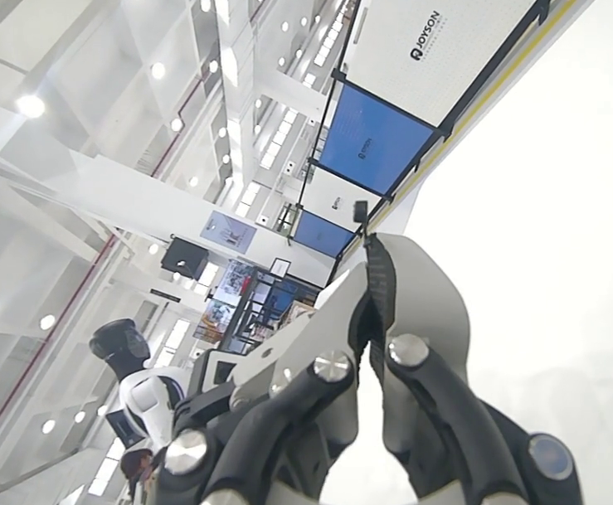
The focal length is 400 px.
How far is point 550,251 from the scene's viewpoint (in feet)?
0.80

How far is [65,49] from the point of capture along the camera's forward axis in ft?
14.47

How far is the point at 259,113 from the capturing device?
265.12 inches

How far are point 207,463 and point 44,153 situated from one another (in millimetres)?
4998

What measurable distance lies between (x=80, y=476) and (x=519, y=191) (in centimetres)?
795.7

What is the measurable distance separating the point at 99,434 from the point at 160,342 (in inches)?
79.51

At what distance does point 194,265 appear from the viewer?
474.4cm

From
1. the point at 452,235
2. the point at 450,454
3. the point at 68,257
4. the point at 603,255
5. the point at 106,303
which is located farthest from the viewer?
the point at 106,303

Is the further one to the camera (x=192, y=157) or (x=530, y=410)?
(x=192, y=157)

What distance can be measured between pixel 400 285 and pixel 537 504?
59mm

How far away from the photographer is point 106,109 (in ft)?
17.80

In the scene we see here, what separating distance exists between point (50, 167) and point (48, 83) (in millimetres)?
977

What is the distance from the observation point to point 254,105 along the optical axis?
666.1cm

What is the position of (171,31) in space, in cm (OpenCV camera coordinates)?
(-172.5, -301.9, 565.3)

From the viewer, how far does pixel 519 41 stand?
2172 millimetres

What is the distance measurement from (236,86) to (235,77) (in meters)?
0.13

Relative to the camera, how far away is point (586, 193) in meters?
0.23

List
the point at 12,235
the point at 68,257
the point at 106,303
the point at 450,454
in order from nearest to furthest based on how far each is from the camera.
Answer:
the point at 450,454, the point at 12,235, the point at 68,257, the point at 106,303

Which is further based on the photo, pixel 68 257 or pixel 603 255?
pixel 68 257

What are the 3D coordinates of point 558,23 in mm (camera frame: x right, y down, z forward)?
(1329, -1198, 1769)

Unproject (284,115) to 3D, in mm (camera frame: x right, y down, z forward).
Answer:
(-243, -2315, 6607)

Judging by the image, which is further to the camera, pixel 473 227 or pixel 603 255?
pixel 473 227

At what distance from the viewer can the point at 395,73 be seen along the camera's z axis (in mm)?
2767
